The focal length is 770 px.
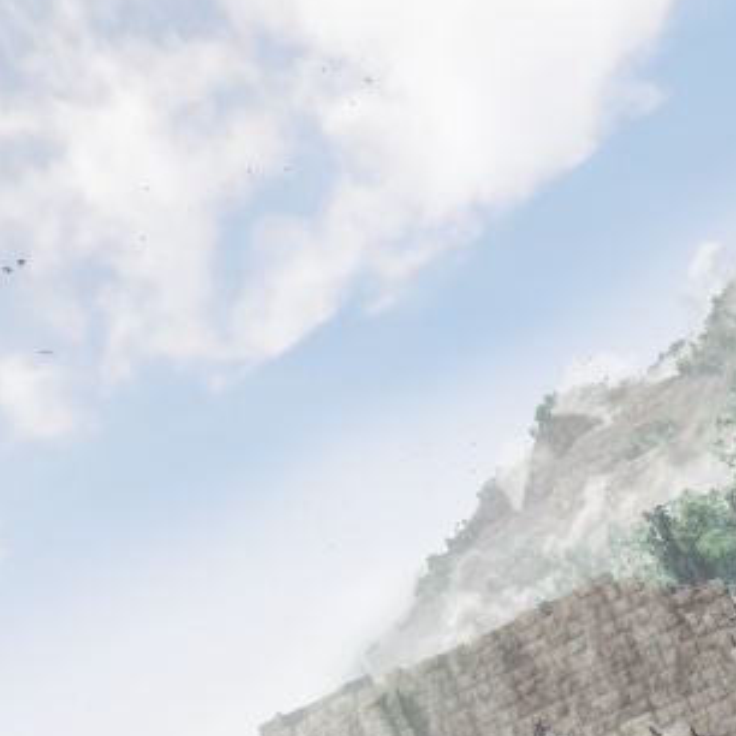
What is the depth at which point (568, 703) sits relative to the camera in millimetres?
21410

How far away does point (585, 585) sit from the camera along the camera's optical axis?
72.7 feet

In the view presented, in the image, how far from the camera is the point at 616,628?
21.7 m

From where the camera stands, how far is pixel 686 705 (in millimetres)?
20733

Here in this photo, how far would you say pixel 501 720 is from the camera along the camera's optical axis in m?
21.7

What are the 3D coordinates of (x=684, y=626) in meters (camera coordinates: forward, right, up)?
(21.38, 8.87, -7.25)

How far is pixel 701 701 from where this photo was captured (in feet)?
67.9

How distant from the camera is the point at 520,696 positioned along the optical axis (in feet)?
71.5

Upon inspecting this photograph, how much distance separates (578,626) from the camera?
72.0 ft

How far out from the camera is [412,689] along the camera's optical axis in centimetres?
2252
